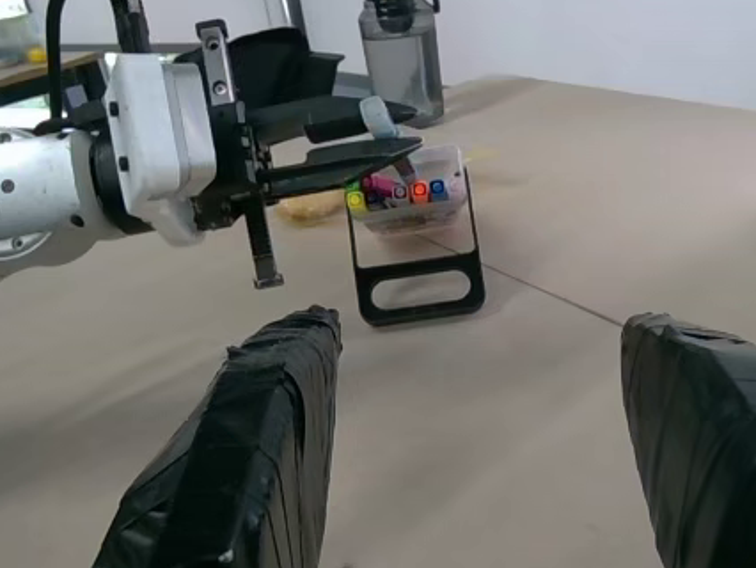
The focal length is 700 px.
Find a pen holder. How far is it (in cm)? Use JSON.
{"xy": [425, 199], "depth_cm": 41.0}
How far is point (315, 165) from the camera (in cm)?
31.4
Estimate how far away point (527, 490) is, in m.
0.286
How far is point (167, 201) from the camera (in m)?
0.287
